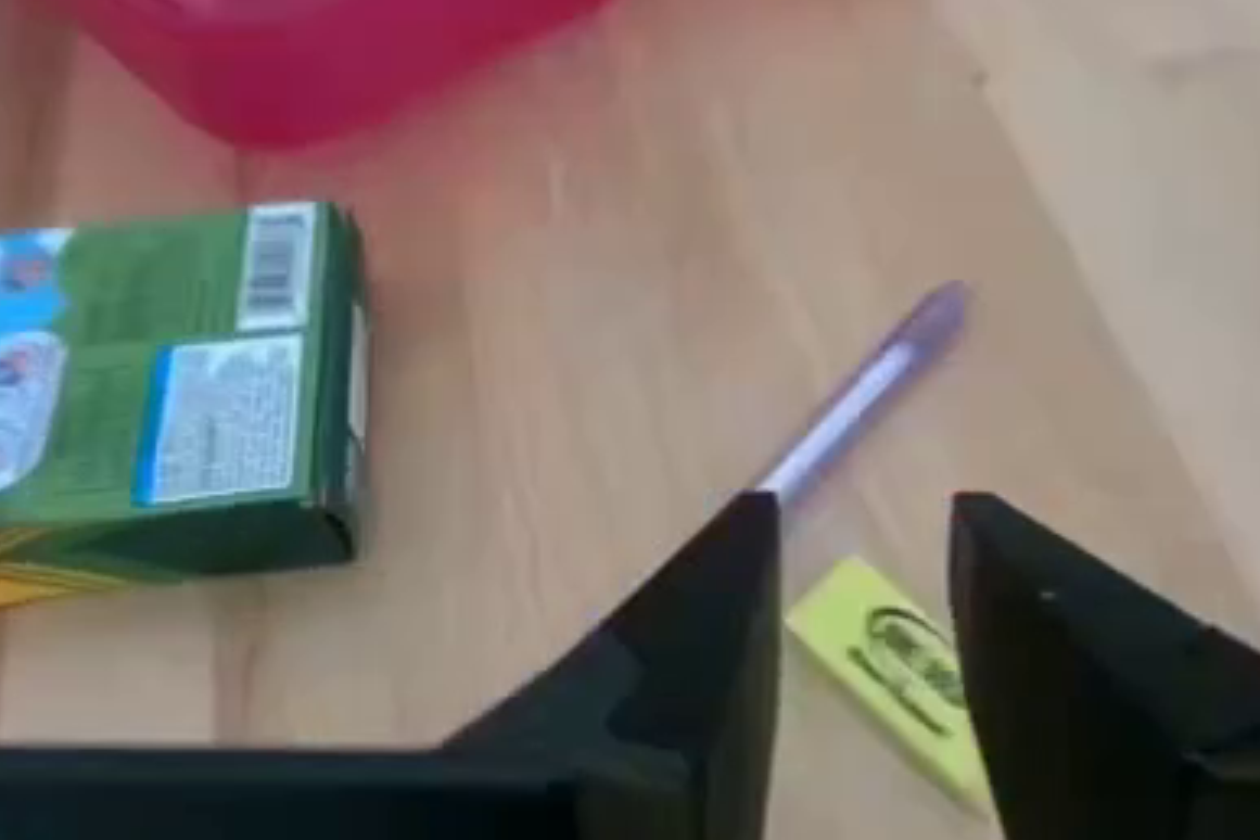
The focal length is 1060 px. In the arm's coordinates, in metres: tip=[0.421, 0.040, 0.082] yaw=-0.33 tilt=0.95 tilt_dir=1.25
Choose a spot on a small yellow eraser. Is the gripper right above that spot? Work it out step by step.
Small yellow eraser: pixel (877, 662)
Going straight down, the gripper lands at: (828, 748)
Error right in the picture: about 0.009 m
Error up in the picture: about 0.014 m
Picture right, in the arm's axes = (cos(yaw), sin(yaw)) = (cos(-0.33), sin(-0.33)) = (0.946, -0.324)
Picture up, in the arm's axes = (-sin(yaw), cos(yaw)) = (0.324, 0.946)
Move = error right * picture right + error up * picture up = 0.009 * (0.946, -0.324) + 0.014 * (0.324, 0.946) = (0.013, 0.010) m
New position = tip + move = (0.421, 0.040) + (0.013, 0.010) = (0.434, 0.050) m
Length of the move = sqrt(0.013^2 + 0.010^2) = 0.016 m
Lined up (within 0.02 m)? 0.016 < 0.02, so yes
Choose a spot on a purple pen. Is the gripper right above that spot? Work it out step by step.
Purple pen: pixel (851, 421)
Going straight down, the gripper lands at: (828, 748)
Error right in the picture: about 0.007 m
Error up in the picture: about 0.066 m
Picture right, in the arm's axes = (cos(yaw), sin(yaw)) = (cos(-0.33), sin(-0.33)) = (0.946, -0.324)
Picture up, in the arm's axes = (-sin(yaw), cos(yaw)) = (0.324, 0.946)
Move = error right * picture right + error up * picture up = 0.007 * (0.946, -0.324) + 0.066 * (0.324, 0.946) = (0.028, 0.060) m
New position = tip + move = (0.421, 0.040) + (0.028, 0.060) = (0.449, 0.100) m
Length of the move = sqrt(0.028^2 + 0.060^2) = 0.066 m
Lined up (within 0.02 m)? 0.066 >= 0.02, so no
